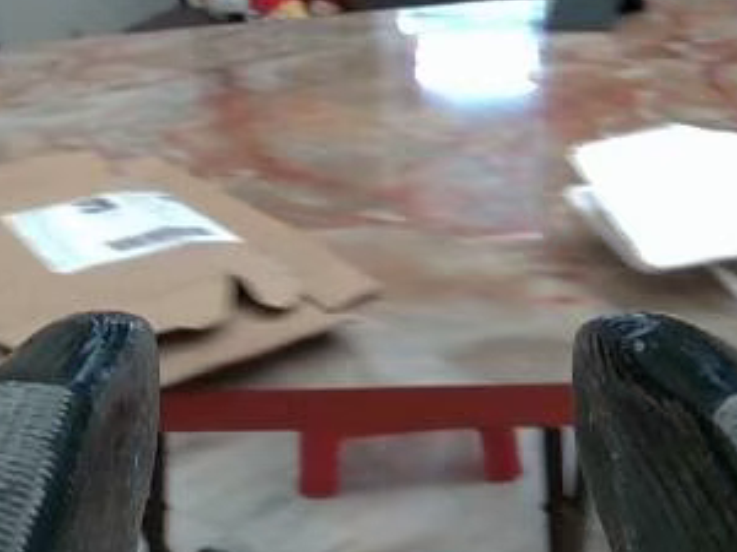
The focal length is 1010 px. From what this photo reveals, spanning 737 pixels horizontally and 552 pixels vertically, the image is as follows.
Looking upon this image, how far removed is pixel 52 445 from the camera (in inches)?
2.62

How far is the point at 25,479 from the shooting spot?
0.208 feet

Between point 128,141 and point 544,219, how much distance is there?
33.1cm

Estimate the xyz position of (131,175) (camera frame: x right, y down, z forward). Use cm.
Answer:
(-14.2, -6.0, 59.0)

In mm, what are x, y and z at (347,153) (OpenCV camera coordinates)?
(-14, -76, 620)

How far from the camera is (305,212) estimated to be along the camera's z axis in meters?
0.523

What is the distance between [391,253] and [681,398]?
38.3 cm

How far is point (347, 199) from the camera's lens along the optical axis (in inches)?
21.04

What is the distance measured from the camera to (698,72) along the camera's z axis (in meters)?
0.739

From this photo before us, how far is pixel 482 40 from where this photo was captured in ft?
2.988

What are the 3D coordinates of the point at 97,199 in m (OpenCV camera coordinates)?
(-0.144, -0.040, 0.523)

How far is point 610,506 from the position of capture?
95 millimetres

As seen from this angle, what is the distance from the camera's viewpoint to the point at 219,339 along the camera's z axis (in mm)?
374

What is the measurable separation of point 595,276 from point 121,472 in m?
0.360

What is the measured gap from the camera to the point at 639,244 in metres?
0.392
